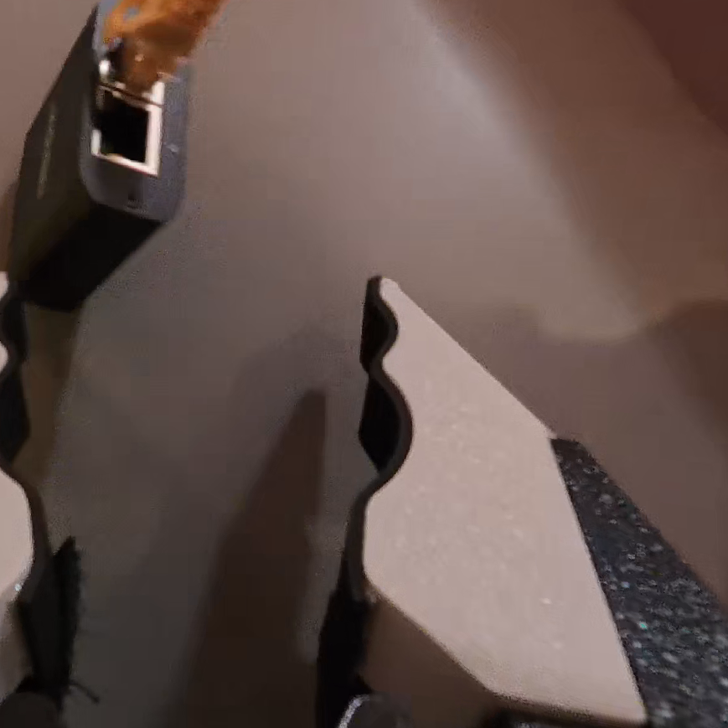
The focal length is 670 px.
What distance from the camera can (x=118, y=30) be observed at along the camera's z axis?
0.380 ft

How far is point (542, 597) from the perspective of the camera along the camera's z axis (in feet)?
0.255

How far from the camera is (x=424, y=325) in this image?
12.1 cm

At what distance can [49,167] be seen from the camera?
0.130 meters

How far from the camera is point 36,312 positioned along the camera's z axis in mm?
154

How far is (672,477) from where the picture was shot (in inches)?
6.91

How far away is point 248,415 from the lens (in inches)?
6.21
